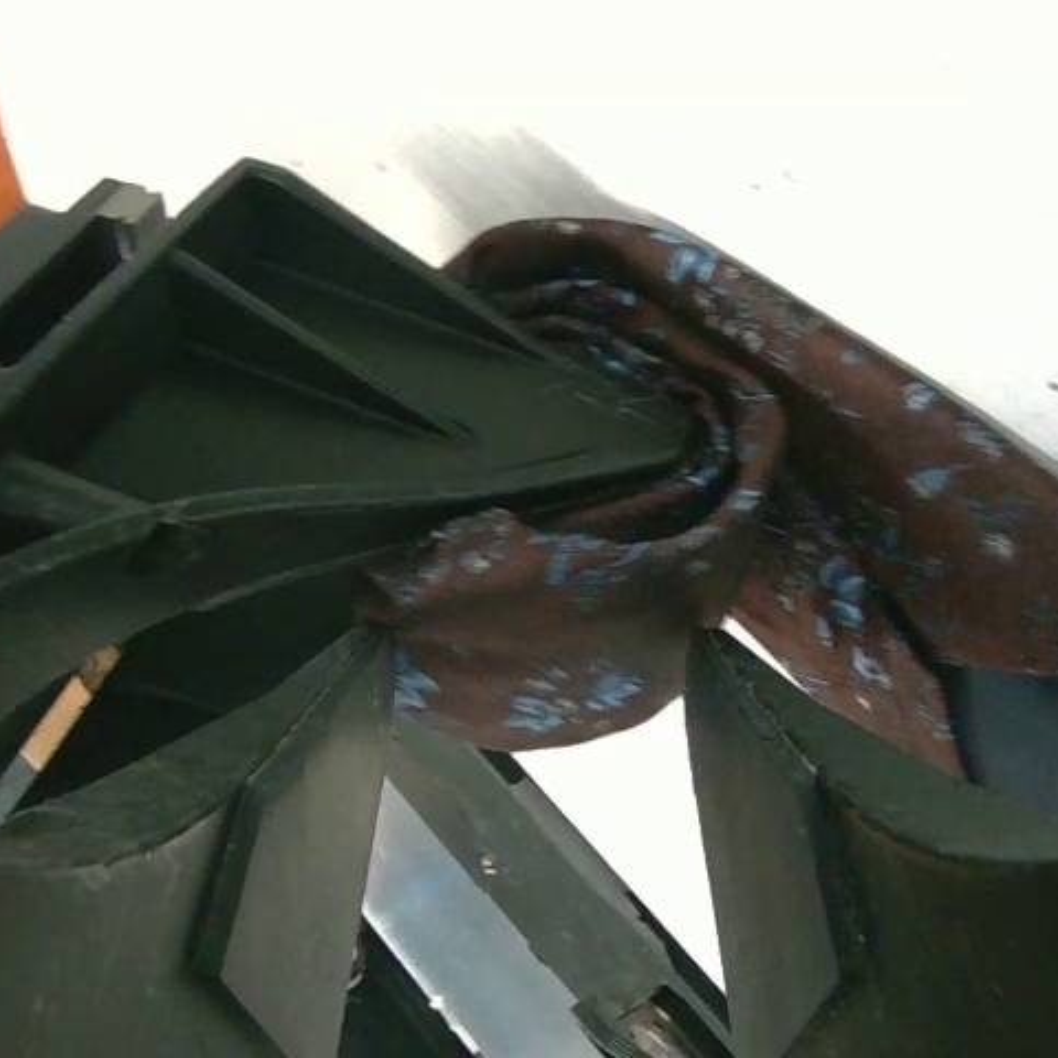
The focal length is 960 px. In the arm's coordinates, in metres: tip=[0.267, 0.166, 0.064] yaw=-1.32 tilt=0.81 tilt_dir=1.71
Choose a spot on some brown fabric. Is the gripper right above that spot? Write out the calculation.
Brown fabric: pixel (578, 631)
Where the gripper would land: (740, 490)
Gap right in the image ≈ 0.008 m, after correcting for the viewing angle (in raw pixels, the point is left of the landing spot)
Gap up in the image ≈ 0.009 m, after correcting for the viewing angle (in raw pixels, the point is below the landing spot)
Image right, in the arm's axes = (cos(yaw), sin(yaw)) = (cos(-1.32), sin(-1.32)) = (0.248, -0.969)
Image up, in the arm's axes = (-sin(yaw), cos(yaw)) = (0.969, 0.248)
Move = gap right × image right + gap up × image up = 0.008 × (0.248, -0.969) + 0.009 × (0.969, 0.248) = (0.011, -0.006) m
Goal = tip + move = (0.267, 0.166) + (0.011, -0.006) = (0.278, 0.160) m
Length of the move = √(0.011² + (-0.006)²) = 0.013 m
Lined up (within 0.02 m)? 0.013 < 0.02, so yes
